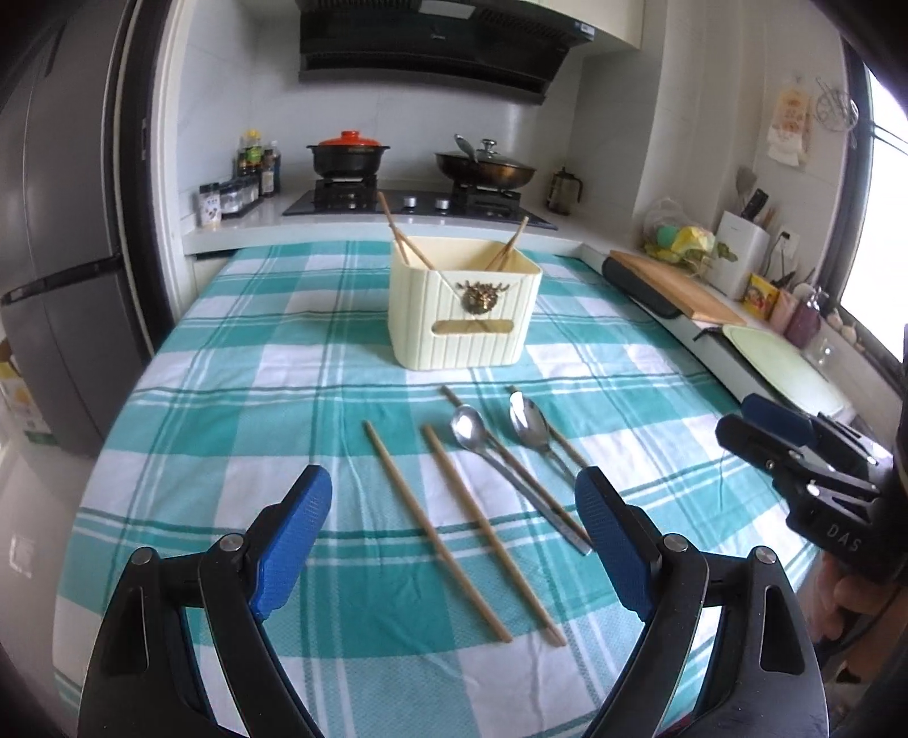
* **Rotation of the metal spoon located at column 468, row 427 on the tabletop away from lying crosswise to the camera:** 47°
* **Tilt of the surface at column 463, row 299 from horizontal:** 88°
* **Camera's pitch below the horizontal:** 36°
